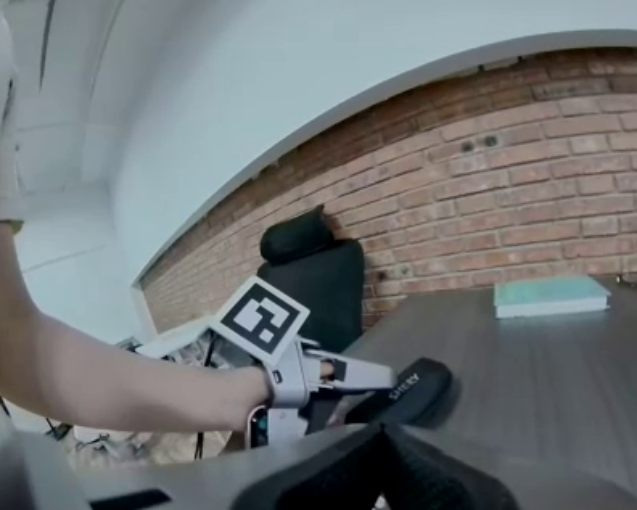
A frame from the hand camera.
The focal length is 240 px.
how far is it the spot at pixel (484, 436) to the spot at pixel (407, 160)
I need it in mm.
786
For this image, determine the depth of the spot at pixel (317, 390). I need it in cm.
19.6
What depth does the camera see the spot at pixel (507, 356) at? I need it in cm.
27.9
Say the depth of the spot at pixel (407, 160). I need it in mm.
753
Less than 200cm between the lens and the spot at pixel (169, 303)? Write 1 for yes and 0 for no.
0
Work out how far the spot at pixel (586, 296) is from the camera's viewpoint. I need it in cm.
29.2
